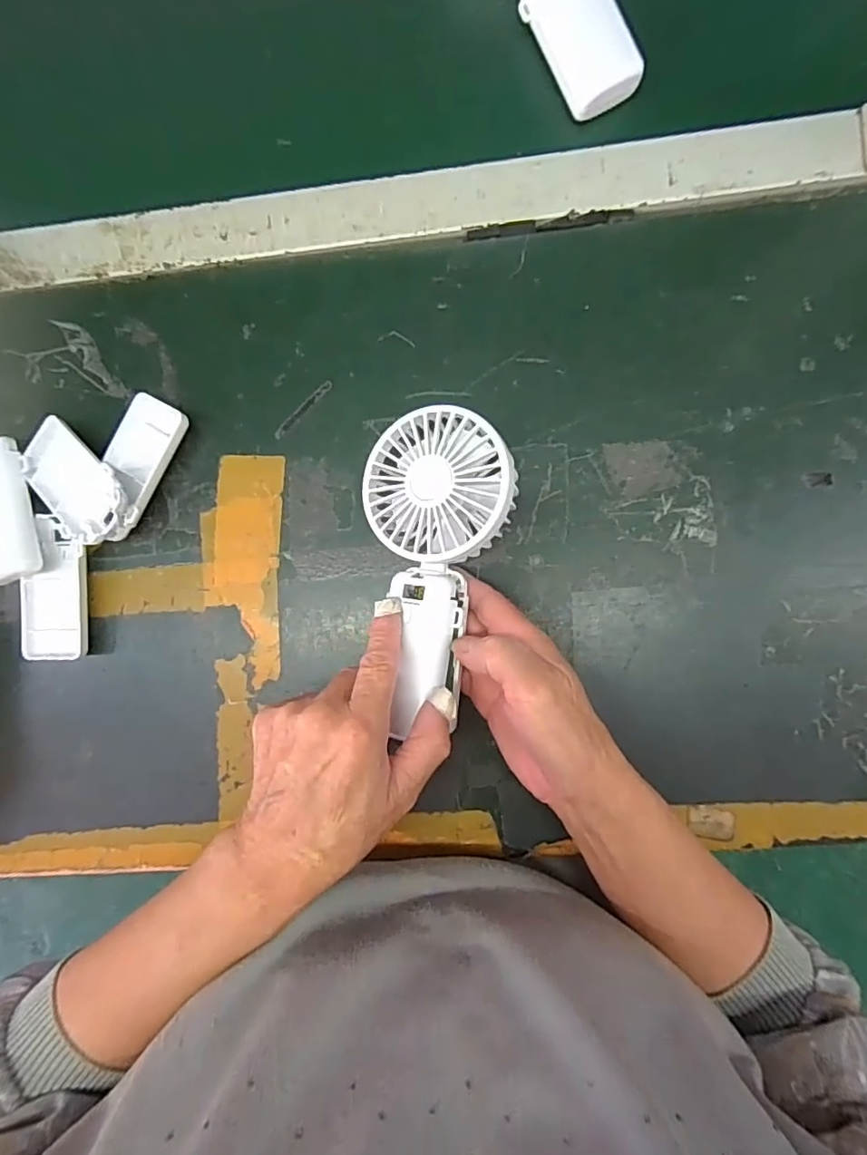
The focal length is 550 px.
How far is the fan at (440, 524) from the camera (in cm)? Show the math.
Opposite edges: (417, 408), (455, 725)
Real span ≈ 18.1 cm
Span in pixels = √((455 - 417)² + (725 - 408)²) = 319 px
Depth = focal length × real span / span in pixels = 550 × 18.1 / 319 = 31.2 cm
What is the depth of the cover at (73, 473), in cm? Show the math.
Opposite edges: (30, 442), (116, 527)
Real span ≈ 7.8 cm
Span in pixels = √((116 - 30)² + (527 - 442)²) = 121 px
Depth = focal length × real span / span in pixels = 550 × 7.8 / 121 = 35.5 cm
